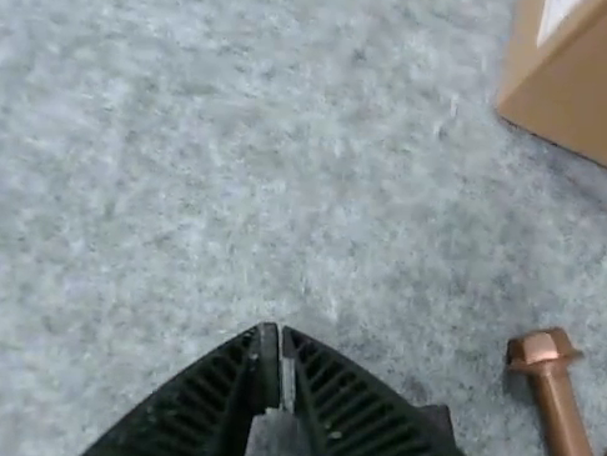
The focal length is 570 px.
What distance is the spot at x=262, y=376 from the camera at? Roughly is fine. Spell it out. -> five inches
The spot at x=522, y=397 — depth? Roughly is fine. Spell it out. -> six inches
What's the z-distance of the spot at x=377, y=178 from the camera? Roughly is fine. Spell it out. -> six inches
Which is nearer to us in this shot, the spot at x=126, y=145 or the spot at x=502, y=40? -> the spot at x=126, y=145
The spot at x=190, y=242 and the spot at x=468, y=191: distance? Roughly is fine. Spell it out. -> three inches
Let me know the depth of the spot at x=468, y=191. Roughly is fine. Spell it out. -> six inches
